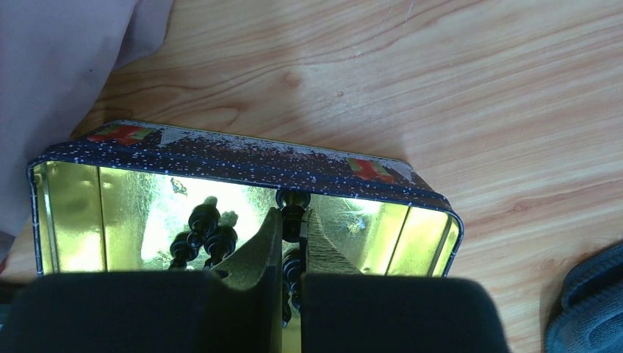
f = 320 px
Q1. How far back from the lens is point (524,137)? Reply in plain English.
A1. The estimated depth of point (524,137) from the camera is 17.6 cm.

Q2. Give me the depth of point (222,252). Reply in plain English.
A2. Point (222,252) lies at roughly 17.3 cm from the camera.

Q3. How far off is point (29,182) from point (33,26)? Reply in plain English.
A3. A string stretched from point (33,26) to point (29,182) would measure 5.2 cm.

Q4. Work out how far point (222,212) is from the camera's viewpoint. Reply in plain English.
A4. The camera sees point (222,212) at a depth of 17.6 cm.

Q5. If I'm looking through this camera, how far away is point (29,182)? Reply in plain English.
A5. The picture puts point (29,182) at a depth of 10.9 cm.

